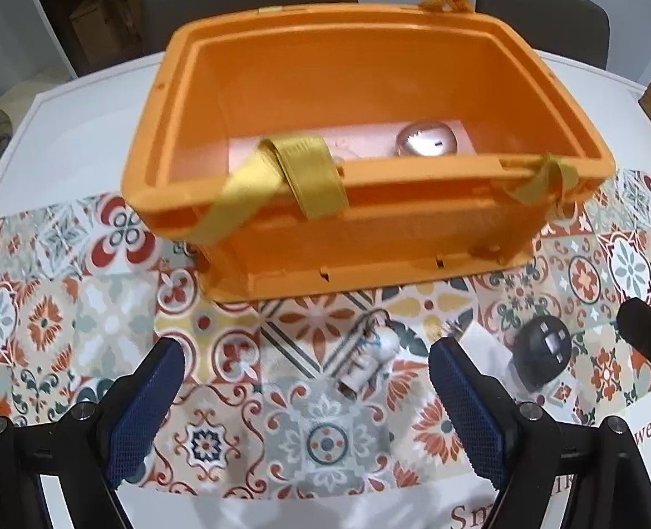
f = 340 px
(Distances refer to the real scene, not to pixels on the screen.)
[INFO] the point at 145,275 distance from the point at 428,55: 327 millimetres
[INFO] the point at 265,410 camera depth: 237 millimetres
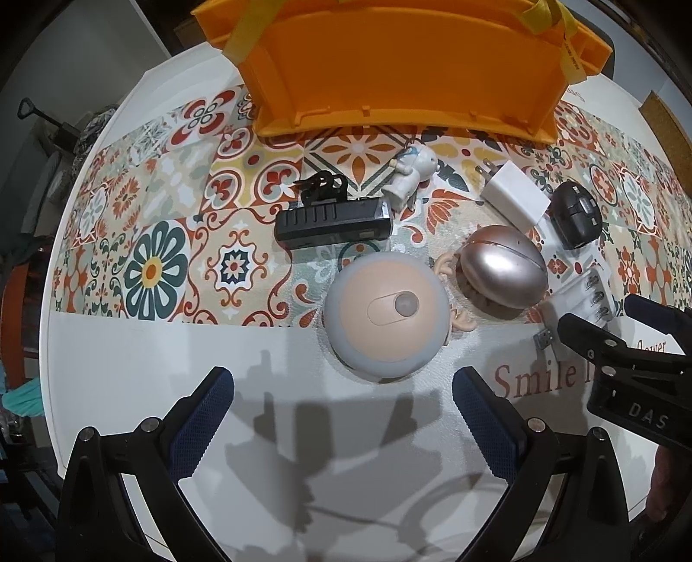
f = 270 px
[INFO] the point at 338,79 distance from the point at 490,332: 210 millimetres
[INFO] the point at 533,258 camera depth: 133 millimetres
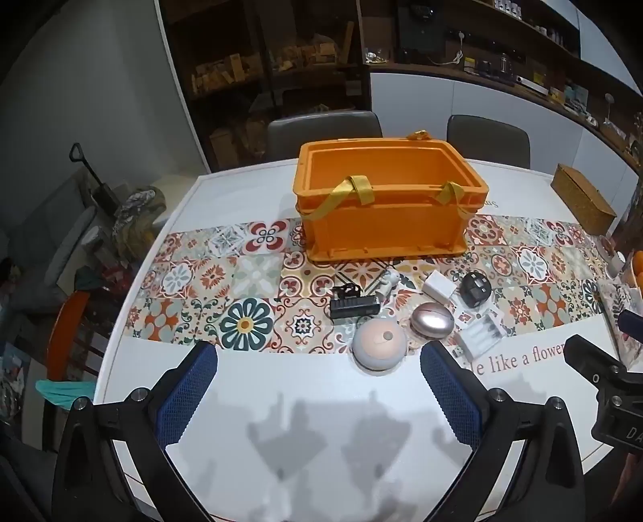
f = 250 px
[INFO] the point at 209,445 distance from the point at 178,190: 1413 millimetres
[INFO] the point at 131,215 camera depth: 1060 millimetres
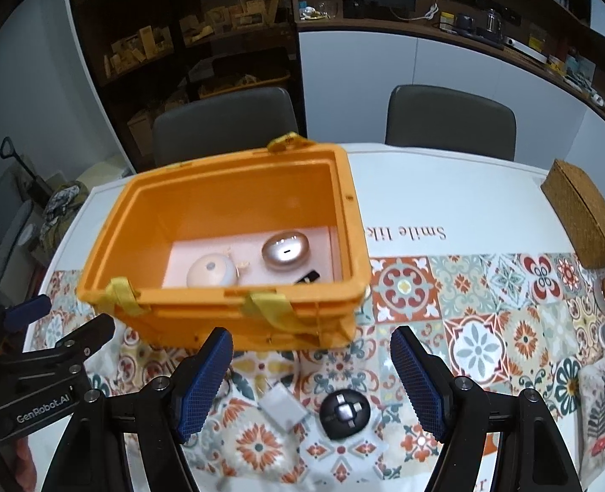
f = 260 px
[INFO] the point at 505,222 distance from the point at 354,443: 452 millimetres
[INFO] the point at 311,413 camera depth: 246 millimetres
